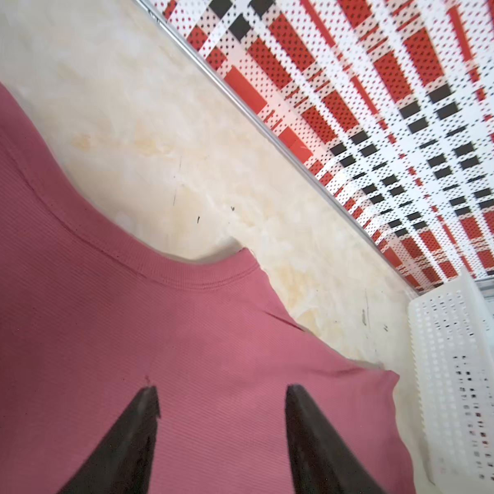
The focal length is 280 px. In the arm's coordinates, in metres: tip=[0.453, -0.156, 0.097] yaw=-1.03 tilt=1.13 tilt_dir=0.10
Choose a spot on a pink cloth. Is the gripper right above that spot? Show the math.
Pink cloth: at (68, 318)
Where the gripper would land: (115, 405)
Gap right in the picture ≈ -0.032 m
Gap up in the picture ≈ 0.038 m
Picture right, in the arm's axes = (cos(yaw), sin(yaw)) = (cos(-1.03), sin(-1.03)) = (0.515, -0.857)
Picture up, in the arm's axes = (-sin(yaw), cos(yaw)) = (0.857, 0.515)
Move = gap right × picture right + gap up × picture up = -0.032 × (0.515, -0.857) + 0.038 × (0.857, 0.515) = (0.016, 0.047) m
New position = tip + move = (0.453, -0.156) + (0.016, 0.047) = (0.469, -0.109) m
Length of the move = √(0.016² + 0.047²) = 0.050 m
Lined up (within 0.02 m)? 0.050 ≥ 0.02, so no
